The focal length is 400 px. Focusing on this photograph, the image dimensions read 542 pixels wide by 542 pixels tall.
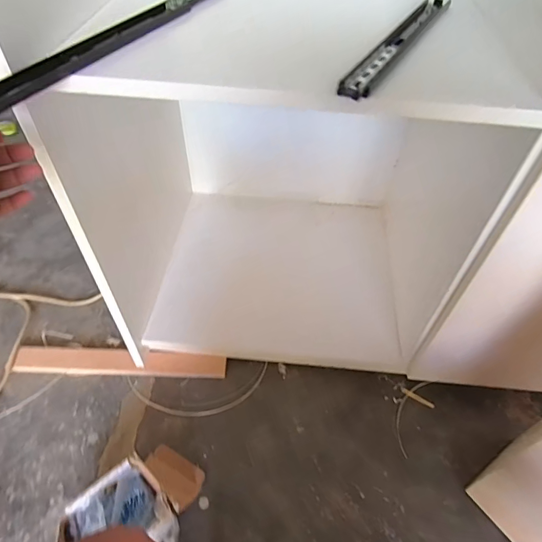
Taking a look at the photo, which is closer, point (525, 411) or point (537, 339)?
point (537, 339)

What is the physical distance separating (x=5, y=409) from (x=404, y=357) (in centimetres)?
82.9

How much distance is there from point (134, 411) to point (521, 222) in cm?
80.6

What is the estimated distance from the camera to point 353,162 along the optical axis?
104.7 cm

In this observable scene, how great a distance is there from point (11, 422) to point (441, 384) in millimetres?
888

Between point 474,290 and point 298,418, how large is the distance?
43.2 cm

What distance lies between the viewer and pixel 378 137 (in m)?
0.991

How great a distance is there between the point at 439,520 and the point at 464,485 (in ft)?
0.289

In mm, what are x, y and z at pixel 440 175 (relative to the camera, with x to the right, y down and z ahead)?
(386, -218, 909)

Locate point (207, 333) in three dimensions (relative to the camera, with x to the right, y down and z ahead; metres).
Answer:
(-0.145, 0.144, 0.912)

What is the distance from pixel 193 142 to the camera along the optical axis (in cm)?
104.4

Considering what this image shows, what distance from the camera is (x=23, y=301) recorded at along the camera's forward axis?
983mm

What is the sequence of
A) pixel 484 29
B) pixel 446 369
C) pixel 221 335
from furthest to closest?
pixel 221 335, pixel 446 369, pixel 484 29

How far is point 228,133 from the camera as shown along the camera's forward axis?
1020 millimetres

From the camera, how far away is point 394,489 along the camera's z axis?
743 millimetres

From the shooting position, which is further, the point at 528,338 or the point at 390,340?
the point at 390,340

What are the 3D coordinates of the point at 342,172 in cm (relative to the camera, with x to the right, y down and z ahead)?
(19.1, -26.4, 106.7)

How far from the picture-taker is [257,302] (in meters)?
0.931

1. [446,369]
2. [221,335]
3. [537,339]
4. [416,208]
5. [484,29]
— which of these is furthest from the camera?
[416,208]

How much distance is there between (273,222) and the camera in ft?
3.329

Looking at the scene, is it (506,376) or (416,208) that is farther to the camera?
(416,208)

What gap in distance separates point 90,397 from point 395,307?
687 mm

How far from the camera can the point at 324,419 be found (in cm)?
81.9
